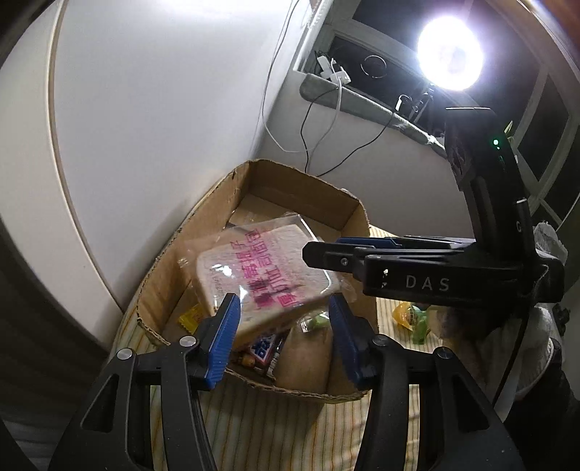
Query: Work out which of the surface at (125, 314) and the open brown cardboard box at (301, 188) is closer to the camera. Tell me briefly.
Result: The surface at (125, 314) is the nearer one.
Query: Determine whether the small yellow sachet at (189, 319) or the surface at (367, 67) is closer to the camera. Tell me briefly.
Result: The closer one is the small yellow sachet at (189, 319).
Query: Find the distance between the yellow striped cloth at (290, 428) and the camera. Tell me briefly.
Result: Roughly 13.4 centimeters.
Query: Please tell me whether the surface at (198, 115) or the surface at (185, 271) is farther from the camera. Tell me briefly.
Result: My answer is the surface at (198, 115).
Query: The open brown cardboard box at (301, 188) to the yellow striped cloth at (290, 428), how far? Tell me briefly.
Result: Around 28.8 centimeters, point to point.
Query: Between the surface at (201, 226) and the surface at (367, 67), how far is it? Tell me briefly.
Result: Close to 204.8 centimeters.
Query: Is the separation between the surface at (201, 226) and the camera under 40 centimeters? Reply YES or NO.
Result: YES
